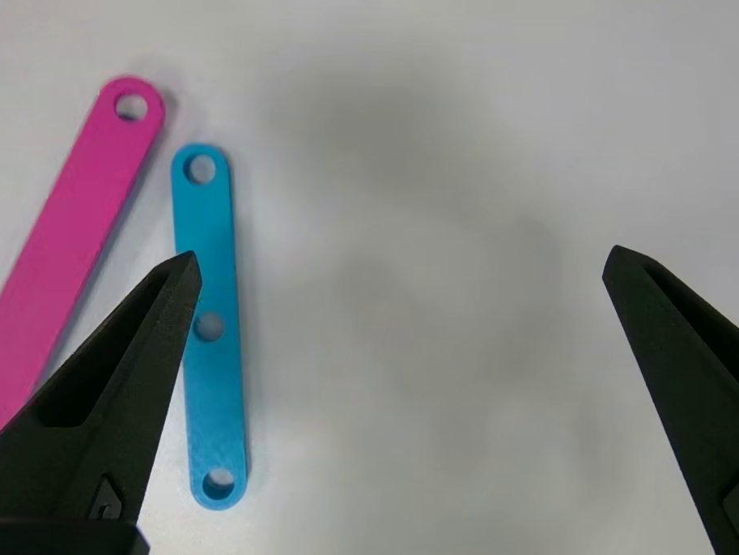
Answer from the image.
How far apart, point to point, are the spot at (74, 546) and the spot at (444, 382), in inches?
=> Roughly 5.6 inches.
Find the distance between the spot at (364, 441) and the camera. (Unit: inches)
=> 7.2 inches, roughly.
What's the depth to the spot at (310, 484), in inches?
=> That's 7.0 inches.
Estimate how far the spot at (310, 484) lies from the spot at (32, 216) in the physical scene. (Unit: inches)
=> Close to 4.9 inches.
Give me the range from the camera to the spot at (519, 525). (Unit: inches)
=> The camera is 7.5 inches from the spot at (519, 525).
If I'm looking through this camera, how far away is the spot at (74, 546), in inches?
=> That's 2.3 inches.
